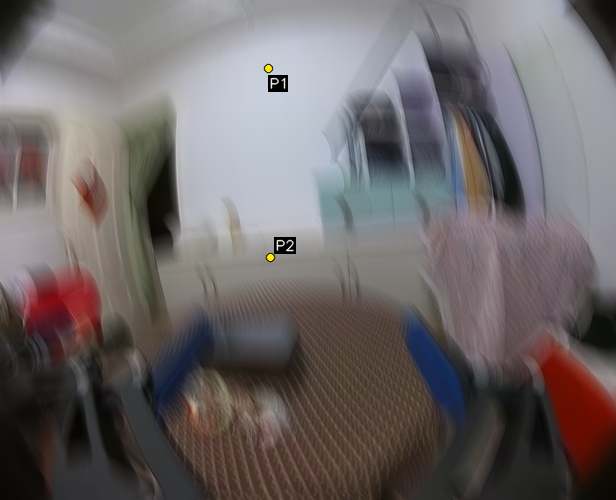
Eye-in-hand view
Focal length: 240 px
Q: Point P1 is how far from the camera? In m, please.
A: 1.367 m.
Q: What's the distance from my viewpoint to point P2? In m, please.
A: 1.165 m.
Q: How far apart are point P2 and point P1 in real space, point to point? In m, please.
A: 1.405 m.
